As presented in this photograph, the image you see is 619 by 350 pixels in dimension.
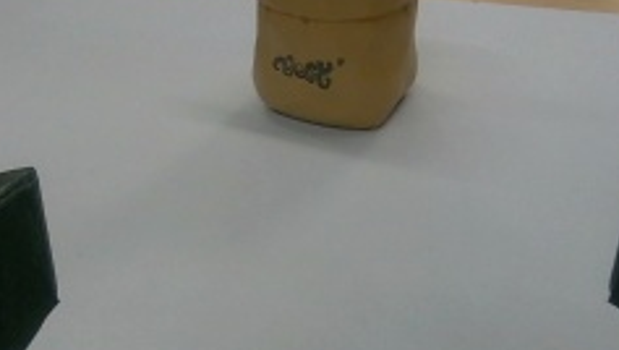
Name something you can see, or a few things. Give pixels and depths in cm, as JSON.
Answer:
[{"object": "tan pot", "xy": [338, 30], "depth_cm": 25.6}]

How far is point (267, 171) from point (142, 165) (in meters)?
0.064

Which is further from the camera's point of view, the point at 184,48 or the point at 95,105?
the point at 184,48

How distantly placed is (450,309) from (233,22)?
11.58 inches

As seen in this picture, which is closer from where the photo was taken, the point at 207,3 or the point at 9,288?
the point at 9,288

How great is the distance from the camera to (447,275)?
202 millimetres

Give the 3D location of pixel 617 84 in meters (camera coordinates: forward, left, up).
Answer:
(0.297, -0.158, 0.046)

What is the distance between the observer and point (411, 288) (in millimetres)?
198

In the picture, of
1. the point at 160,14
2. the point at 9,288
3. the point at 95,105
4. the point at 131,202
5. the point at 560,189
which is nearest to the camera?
the point at 9,288

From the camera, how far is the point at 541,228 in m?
0.216

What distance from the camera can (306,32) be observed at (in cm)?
26.1

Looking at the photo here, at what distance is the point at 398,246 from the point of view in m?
0.216

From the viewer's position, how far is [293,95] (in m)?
0.284

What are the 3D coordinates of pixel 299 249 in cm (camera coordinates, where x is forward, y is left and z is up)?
(22.0, 0.4, -2.9)

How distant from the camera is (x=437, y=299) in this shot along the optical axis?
0.193 m

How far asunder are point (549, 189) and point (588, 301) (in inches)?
2.37

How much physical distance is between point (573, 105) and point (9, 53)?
37.6 cm

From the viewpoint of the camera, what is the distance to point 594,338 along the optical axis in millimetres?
174
